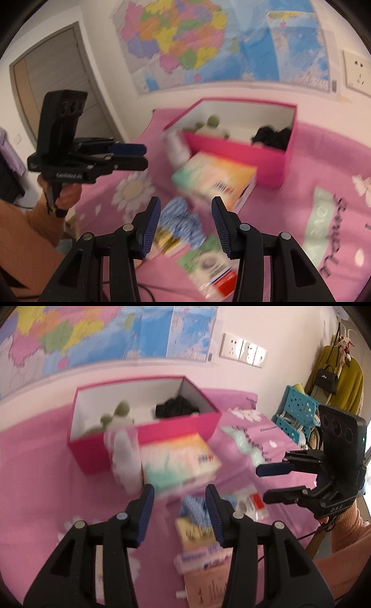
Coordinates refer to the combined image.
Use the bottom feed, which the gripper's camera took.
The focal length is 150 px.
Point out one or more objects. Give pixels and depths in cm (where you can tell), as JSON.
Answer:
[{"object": "pink flowered cloth", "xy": [43, 492]}, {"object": "yellow garment", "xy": [346, 376]}, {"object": "blue-and-white striped cloth", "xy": [194, 511], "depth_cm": 18.1}, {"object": "blue perforated basket", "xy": [298, 409], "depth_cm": 63.1}, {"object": "green plush toy", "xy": [118, 414], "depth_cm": 24.0}, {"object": "pastel tissue pack", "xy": [180, 463], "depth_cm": 21.8}]

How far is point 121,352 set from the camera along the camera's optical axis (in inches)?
10.09

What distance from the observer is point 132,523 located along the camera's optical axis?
0.236 ft

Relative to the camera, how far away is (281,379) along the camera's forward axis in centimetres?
57.5

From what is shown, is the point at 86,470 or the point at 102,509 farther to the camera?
the point at 86,470

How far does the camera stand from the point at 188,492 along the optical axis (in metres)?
0.242

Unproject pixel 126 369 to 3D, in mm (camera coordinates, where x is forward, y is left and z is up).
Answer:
(298, 149, 223)

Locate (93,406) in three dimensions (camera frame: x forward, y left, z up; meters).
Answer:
(0.291, 0.229, 0.123)

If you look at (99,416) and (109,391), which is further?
(99,416)

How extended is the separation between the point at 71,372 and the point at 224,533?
415 millimetres

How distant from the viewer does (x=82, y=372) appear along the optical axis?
24.2cm

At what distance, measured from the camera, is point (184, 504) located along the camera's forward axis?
19.2 centimetres

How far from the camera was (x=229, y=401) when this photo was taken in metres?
0.512

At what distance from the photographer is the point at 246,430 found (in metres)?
0.400

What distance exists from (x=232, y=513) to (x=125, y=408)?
247 millimetres

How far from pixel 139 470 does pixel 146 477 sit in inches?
0.60

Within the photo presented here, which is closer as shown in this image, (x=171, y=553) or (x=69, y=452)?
(x=171, y=553)

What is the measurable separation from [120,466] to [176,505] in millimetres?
111
